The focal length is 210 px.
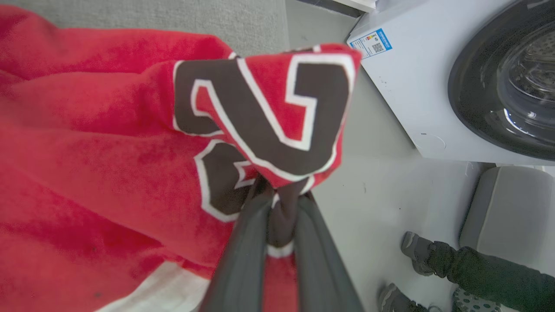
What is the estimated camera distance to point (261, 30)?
16.2 centimetres

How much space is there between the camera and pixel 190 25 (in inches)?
5.12

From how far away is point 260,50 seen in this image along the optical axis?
0.162 meters

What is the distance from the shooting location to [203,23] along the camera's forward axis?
0.442ft

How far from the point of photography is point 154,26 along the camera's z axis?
120 mm

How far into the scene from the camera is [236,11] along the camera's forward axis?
149mm

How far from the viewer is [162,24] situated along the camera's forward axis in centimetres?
12.2

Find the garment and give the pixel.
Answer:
(108, 143)
